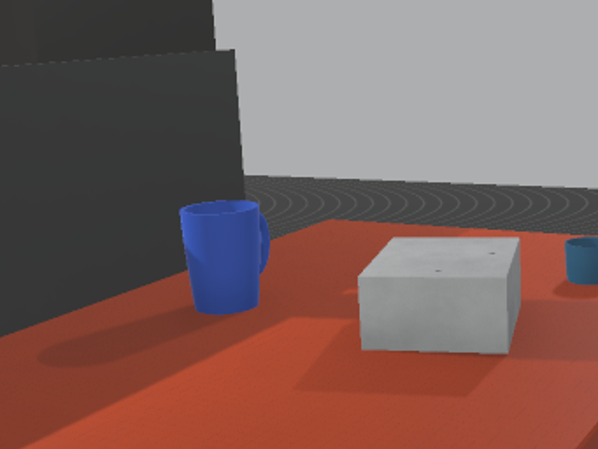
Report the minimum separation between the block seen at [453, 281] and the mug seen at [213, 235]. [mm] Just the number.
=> 125
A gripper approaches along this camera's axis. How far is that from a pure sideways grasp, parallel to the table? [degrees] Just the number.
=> 11
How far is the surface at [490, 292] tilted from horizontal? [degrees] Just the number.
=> 90
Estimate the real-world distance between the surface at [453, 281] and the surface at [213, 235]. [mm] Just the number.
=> 248
